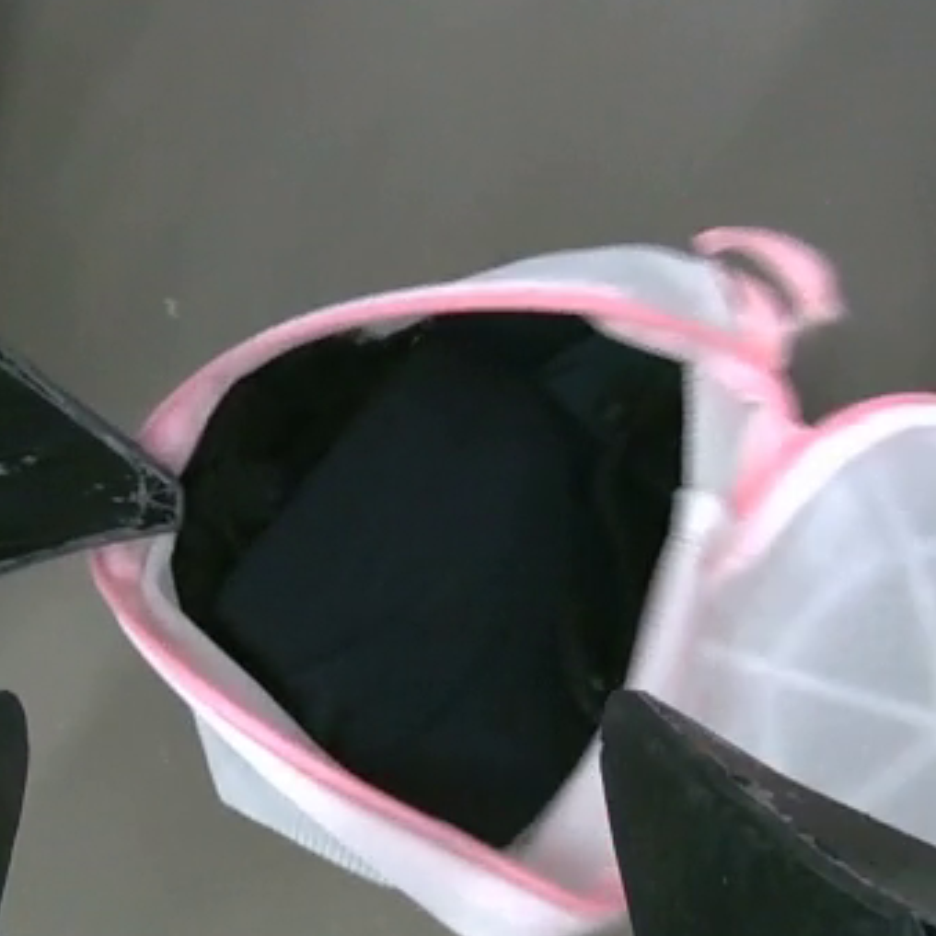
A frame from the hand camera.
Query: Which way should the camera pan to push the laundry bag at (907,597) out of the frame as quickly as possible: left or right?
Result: Left.
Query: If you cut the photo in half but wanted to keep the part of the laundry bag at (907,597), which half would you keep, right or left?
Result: Right.
